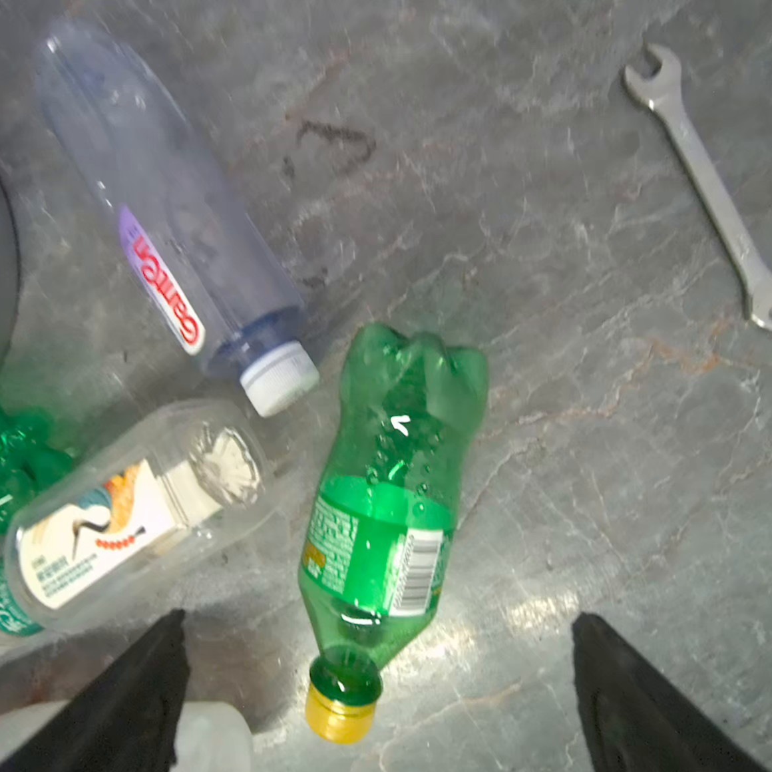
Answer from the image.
If the bluish bottle seen at (167, 208) were pushed straight away from the yellow-capped green bottle seen at (387, 510), which way would it move from the camera's view, left or right?
Answer: left
Suppose the image is rotated 180 degrees. Which of the bluish bottle seen at (167, 208) or the yellow-capped green bottle seen at (387, 510) would end up nearer the bottom edge?
Answer: the bluish bottle
Which side of the bluish bottle seen at (167, 208), right or left in the camera view, faces away from the yellow-capped green bottle seen at (387, 510)?
Answer: left
